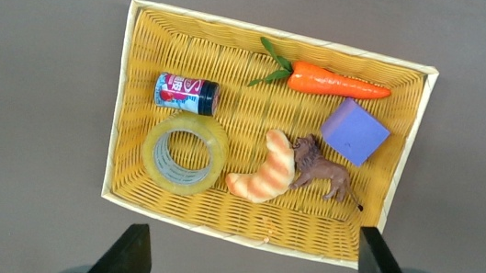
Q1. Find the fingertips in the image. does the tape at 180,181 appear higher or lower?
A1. higher

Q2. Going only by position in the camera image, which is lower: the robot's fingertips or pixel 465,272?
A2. pixel 465,272

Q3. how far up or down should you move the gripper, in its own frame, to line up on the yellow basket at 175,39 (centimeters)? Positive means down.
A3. -11.2

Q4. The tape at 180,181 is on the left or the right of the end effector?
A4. left

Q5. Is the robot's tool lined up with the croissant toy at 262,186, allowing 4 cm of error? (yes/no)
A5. no

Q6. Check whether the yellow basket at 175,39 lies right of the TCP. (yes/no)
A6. no

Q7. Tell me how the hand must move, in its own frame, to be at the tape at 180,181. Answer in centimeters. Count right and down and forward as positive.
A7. [-13.0, +8.8, +33.4]

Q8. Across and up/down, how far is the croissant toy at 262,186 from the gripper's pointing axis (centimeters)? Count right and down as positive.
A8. [-1.3, +9.2]

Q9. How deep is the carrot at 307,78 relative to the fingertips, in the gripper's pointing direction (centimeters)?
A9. 31.5

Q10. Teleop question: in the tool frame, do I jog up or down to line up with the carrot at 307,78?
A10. up

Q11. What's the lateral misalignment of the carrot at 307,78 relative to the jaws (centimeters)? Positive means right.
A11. +4.8

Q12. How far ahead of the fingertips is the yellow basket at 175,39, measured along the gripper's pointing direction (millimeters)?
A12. 353

